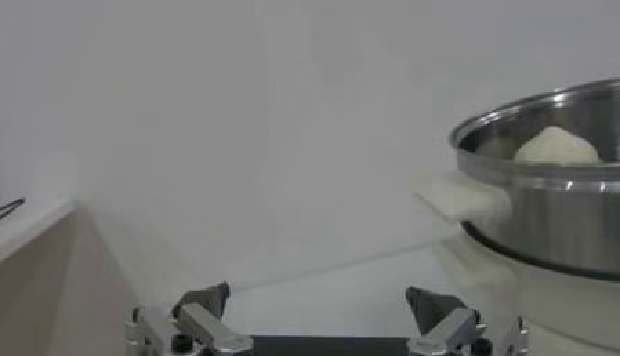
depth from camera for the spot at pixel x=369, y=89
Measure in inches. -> 24.9 in.
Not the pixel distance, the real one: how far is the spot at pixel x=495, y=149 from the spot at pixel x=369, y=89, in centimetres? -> 23.4 cm.
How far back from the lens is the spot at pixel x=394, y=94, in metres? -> 0.635 m.
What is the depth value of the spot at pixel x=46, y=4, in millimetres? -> 591 mm.
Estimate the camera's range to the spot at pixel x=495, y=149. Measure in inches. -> 17.4 in.
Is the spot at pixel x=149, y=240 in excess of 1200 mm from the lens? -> No.
